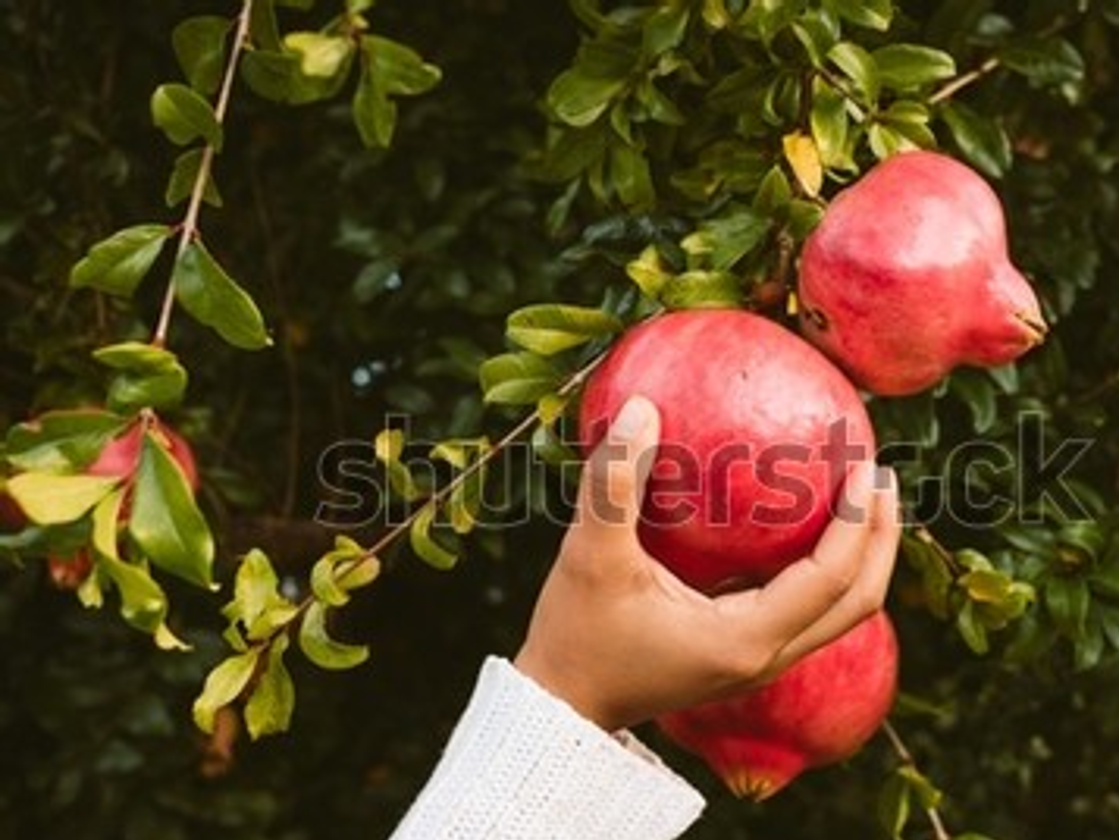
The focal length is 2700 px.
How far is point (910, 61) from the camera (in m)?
0.899
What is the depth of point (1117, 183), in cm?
119.0
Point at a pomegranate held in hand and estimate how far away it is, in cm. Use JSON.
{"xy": [731, 440], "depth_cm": 80.2}
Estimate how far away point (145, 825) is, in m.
1.293
